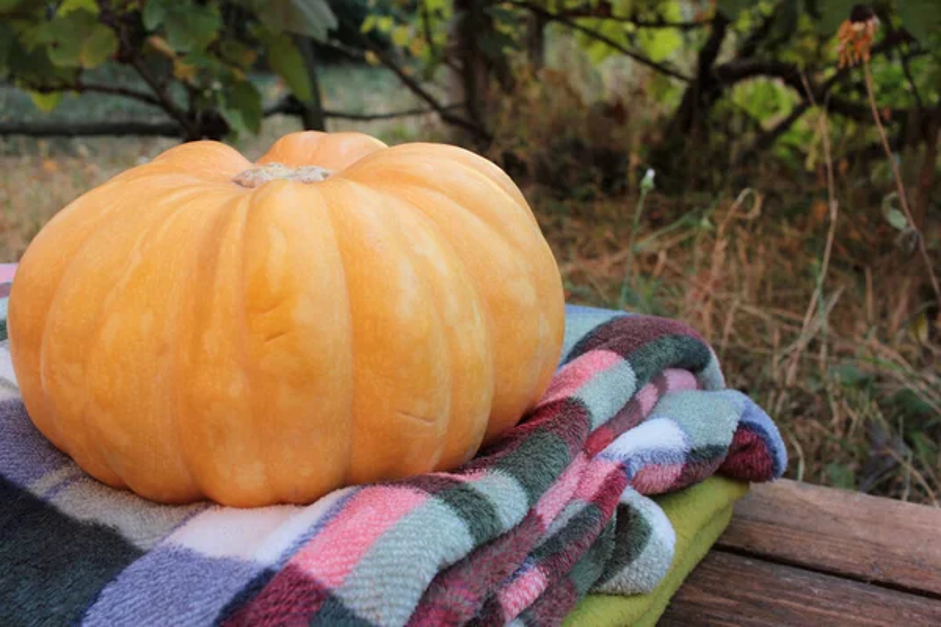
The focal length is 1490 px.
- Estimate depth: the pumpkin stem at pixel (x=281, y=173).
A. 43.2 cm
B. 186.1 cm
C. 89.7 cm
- C.
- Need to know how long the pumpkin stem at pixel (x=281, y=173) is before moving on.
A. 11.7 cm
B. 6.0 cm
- B.
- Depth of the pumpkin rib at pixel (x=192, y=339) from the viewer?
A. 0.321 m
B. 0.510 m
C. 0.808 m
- C.
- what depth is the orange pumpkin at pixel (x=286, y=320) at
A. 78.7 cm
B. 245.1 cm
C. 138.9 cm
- A.
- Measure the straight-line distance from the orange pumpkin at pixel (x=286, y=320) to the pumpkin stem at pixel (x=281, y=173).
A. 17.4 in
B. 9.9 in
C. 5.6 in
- C.
